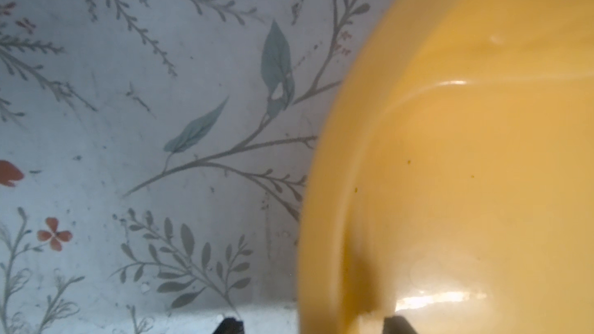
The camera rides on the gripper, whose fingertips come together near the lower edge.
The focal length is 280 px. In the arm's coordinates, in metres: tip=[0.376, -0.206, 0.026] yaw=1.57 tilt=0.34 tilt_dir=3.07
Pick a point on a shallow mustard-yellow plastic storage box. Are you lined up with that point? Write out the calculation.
Shallow mustard-yellow plastic storage box: at (502, 213)
Going straight down, the gripper lands at: (309, 331)
Gap right in the image ≈ 0.070 m
Gap up in the image ≈ 0.036 m
Image right, in the arm's axes = (cos(yaw), sin(yaw)) = (cos(1.57), sin(1.57)) = (0.001, 1.000)
Image up, in the arm's axes = (-sin(yaw), cos(yaw)) = (-1.000, 0.001)
Move = gap right · image right + gap up · image up = 0.070 · (0.001, 1.000) + 0.036 · (-1.000, 0.001) = (-0.036, 0.070) m
Goal = tip + move = (0.376, -0.206) + (-0.036, 0.070) = (0.340, -0.136) m
Distance to move = √((-0.036)² + 0.070²) = 0.079 m
Lined up (within 0.02 m)? 0.079 ≥ 0.02, so no
